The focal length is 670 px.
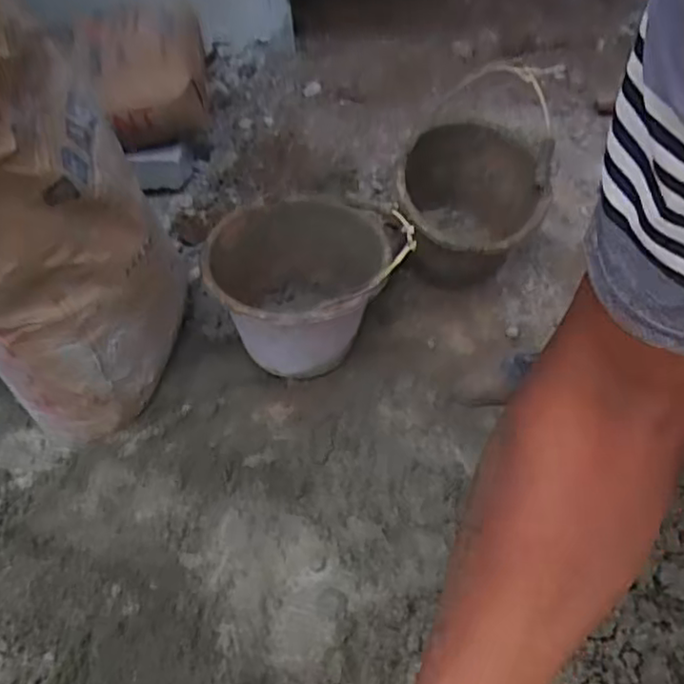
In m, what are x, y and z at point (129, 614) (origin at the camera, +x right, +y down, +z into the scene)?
(-0.266, 0.341, 0.839)

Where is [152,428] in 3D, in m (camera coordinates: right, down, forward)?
(-0.283, 0.129, 1.004)

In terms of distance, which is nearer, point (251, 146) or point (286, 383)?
point (286, 383)

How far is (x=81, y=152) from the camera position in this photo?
0.749m

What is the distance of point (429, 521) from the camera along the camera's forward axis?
963mm

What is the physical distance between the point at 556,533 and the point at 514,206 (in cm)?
100.4

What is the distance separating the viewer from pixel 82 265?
783 millimetres

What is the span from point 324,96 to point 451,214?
50.7 centimetres

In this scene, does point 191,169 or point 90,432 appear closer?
point 90,432

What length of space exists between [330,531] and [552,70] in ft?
4.265

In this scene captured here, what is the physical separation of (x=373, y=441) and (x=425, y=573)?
0.752 feet

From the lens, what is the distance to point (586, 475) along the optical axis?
31.5cm

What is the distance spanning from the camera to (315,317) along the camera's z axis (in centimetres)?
92.1

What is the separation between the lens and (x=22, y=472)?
98.1 cm

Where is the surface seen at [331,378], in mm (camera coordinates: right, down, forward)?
(-17, 61, 1109)

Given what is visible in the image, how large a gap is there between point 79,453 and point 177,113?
728 mm

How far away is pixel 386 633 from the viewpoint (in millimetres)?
866

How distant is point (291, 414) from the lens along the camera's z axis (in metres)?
1.078

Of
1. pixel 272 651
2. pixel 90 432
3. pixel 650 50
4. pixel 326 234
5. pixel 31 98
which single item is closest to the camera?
pixel 650 50

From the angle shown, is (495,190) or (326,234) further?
(495,190)

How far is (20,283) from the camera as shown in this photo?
2.429ft

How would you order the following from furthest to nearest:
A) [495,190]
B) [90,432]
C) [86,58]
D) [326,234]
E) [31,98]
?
[86,58]
[495,190]
[326,234]
[90,432]
[31,98]

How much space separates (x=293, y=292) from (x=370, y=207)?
8.20 inches
